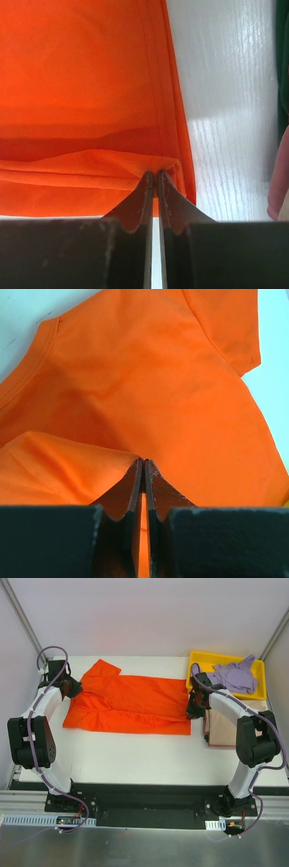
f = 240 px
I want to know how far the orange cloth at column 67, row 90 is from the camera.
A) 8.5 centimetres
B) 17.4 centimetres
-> B
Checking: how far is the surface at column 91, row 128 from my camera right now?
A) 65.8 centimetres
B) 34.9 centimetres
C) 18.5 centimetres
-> C
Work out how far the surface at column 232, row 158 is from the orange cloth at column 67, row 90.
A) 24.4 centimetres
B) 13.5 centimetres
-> B
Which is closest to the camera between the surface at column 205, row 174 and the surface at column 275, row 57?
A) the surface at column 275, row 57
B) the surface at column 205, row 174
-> A
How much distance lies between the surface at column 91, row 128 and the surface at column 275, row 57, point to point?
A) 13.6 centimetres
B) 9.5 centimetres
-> A
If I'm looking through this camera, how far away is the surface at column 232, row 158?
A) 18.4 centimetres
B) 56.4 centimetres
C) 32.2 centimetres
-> A
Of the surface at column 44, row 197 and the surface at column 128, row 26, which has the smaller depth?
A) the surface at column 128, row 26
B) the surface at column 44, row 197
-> A
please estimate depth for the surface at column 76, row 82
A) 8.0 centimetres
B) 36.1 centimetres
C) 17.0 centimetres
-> C
